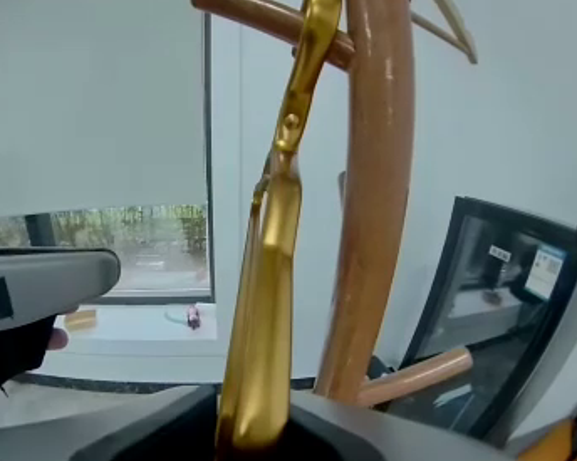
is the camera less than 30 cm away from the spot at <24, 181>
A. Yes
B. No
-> B. No
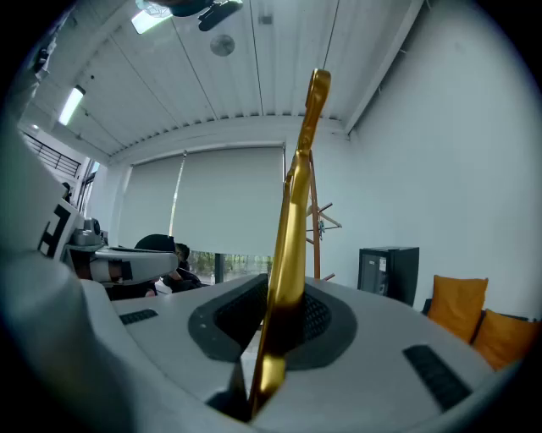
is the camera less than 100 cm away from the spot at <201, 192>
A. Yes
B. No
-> B. No
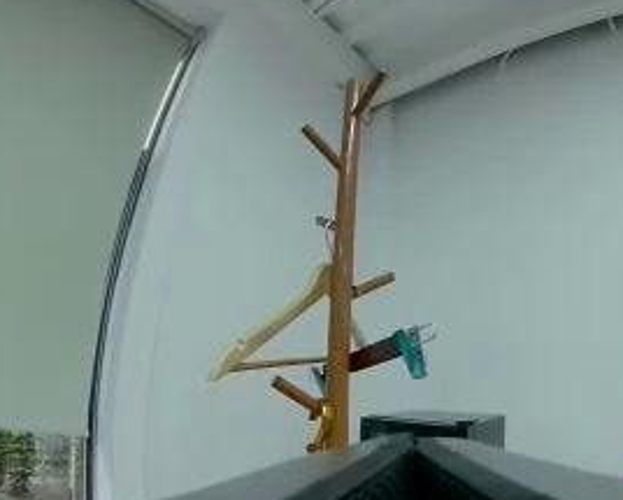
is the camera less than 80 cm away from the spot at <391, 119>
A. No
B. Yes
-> A. No
